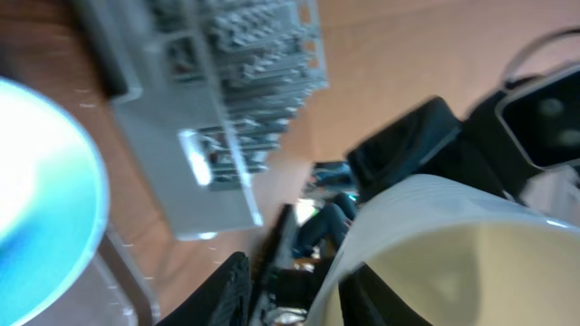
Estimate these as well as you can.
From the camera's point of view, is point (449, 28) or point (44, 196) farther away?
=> Point (449, 28).
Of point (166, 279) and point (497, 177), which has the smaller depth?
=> Point (497, 177).
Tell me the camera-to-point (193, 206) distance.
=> 11.3 inches.
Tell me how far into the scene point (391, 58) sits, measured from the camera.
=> 30.7 inches.
